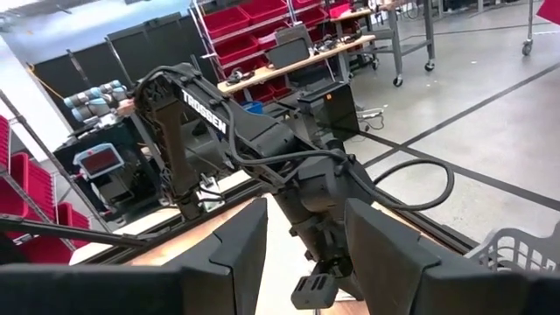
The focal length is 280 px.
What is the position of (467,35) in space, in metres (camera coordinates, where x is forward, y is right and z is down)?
(4.494, 3.006, -1.986)

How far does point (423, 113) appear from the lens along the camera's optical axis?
9.057ft

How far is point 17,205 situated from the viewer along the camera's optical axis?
4.363ft

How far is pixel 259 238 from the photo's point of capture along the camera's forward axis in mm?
82

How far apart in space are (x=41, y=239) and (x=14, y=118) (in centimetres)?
72.1

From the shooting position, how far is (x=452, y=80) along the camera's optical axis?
3.233m

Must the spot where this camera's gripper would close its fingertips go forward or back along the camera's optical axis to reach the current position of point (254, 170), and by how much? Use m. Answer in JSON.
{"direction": "forward", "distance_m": 0.243}

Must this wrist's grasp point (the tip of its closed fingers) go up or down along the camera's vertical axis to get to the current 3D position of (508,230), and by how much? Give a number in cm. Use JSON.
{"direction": "down", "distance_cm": 4.7}

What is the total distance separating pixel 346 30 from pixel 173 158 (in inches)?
152.67

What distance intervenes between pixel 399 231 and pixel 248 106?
296.9 cm

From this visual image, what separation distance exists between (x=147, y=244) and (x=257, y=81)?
2.528 metres

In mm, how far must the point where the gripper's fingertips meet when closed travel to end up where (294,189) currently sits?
231

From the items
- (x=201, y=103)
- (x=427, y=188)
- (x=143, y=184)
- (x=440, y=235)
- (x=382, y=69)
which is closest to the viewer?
(x=201, y=103)

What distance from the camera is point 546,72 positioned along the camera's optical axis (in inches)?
106.67

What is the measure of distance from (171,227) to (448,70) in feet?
12.752

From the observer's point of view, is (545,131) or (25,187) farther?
(545,131)

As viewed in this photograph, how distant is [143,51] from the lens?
12.355ft

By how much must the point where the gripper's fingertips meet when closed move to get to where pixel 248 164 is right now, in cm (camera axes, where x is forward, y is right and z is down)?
(23.7, -5.0, -1.1)

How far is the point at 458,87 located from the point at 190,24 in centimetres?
341.0

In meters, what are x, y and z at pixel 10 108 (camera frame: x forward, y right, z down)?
(1.532, -1.481, -0.278)

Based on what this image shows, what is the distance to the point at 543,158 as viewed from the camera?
173.2 centimetres

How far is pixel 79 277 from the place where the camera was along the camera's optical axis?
3.4cm

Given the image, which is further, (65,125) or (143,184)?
(65,125)

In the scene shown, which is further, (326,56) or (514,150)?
(326,56)

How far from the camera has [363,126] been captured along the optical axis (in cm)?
293.7

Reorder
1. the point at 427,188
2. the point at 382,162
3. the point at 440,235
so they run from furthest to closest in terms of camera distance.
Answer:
the point at 382,162, the point at 427,188, the point at 440,235

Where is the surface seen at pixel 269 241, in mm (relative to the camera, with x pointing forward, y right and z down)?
(585, -25, 171)
